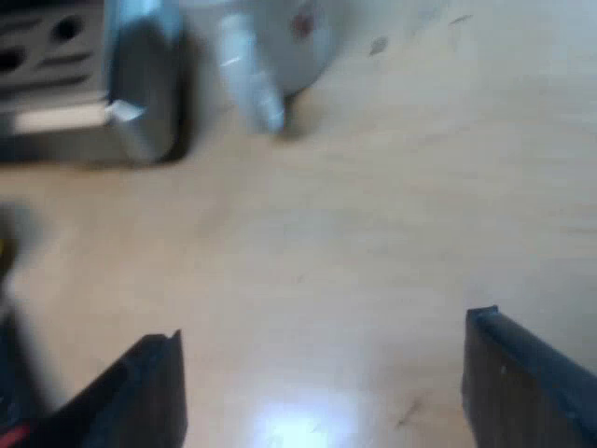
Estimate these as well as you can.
The estimated distance from the mug located at (280, 47) to the spot at (196, 218) is 11.5 cm.
From where the picture was taken, the mug located at (280, 47) is about 32.4 cm away.
Relative to the camera, the spot at (547, 46) sits at a depth of 34.9 cm.
Of the spot at (445, 355) and the spot at (196, 218), the one in front from the camera's view is the spot at (445, 355).
Between the spot at (580, 26) and the spot at (448, 430), the one lying at greater depth is the spot at (580, 26).
Straight-line distance, the spot at (580, 26) to the spot at (547, 46): 2.4 cm.
The camera is separated from the spot at (547, 122) by 33.3 cm.
From the lens, the spot at (195, 429) is about 31.8 cm away.
